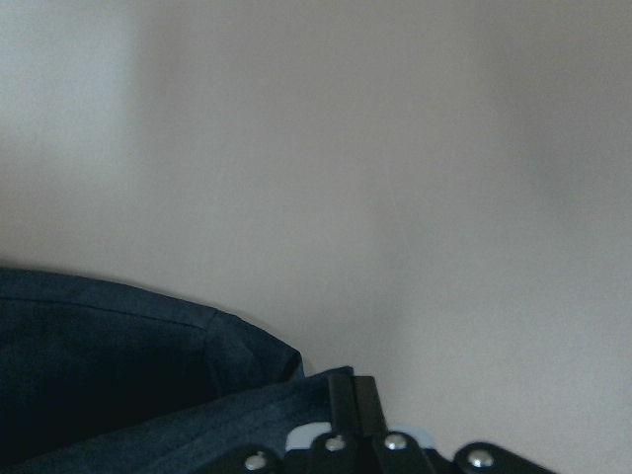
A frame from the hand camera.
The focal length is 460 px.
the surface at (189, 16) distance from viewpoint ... 318 mm
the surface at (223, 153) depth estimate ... 282 mm
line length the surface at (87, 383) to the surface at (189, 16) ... 245 mm
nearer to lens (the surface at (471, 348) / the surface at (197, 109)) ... the surface at (471, 348)
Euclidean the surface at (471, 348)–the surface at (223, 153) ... 184 mm
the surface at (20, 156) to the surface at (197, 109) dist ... 113 mm
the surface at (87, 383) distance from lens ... 239 mm
